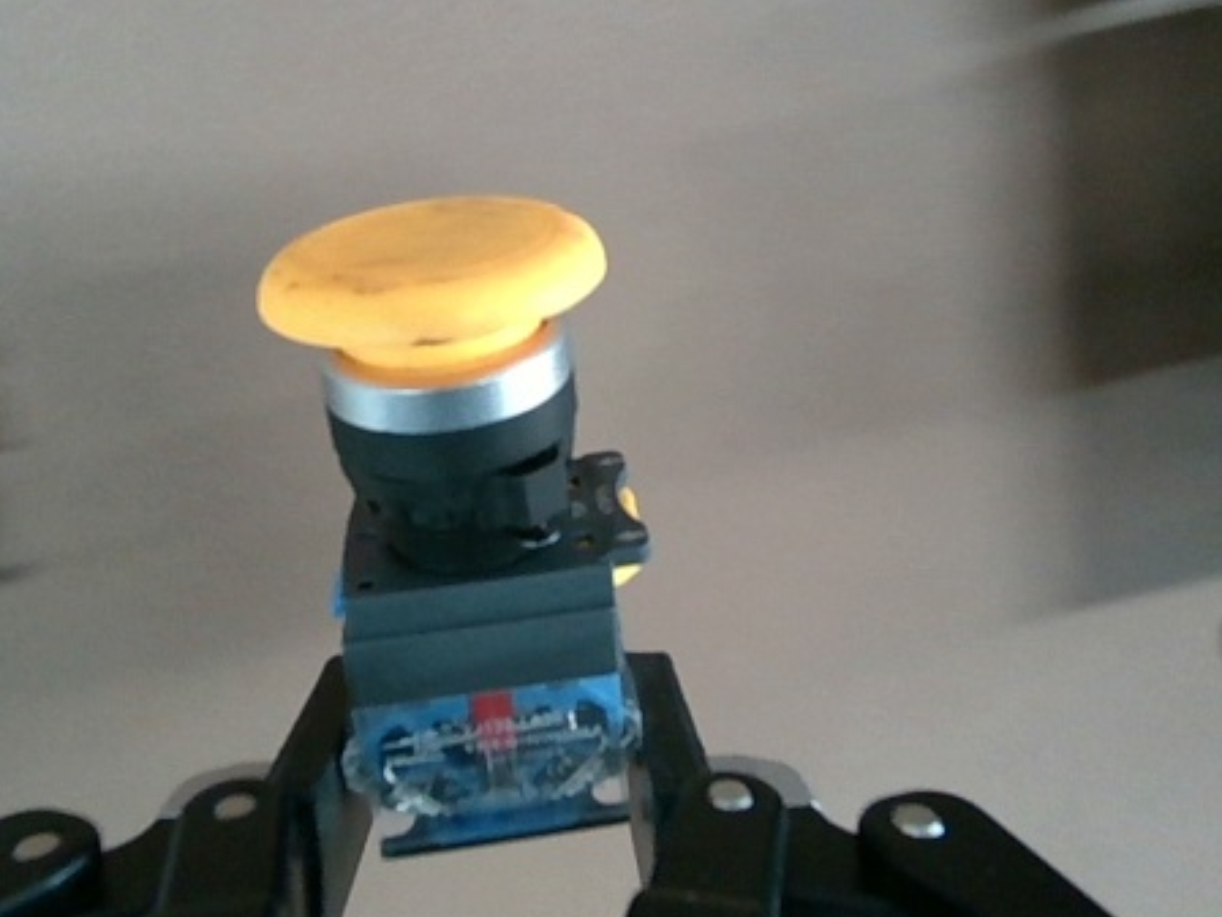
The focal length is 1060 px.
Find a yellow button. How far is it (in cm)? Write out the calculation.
Position in the image: (428, 270)
Edges: (259, 284), (600, 284)
Size in pixels = 600 - 259 = 341 px
Real size ≈ 3.7 cm
Depth = focal length × real size / size in pixels = 1060 × 3.7 / 341 = 11.5 cm
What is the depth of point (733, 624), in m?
0.298
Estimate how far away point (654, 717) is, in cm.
13.8
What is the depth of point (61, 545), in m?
0.267
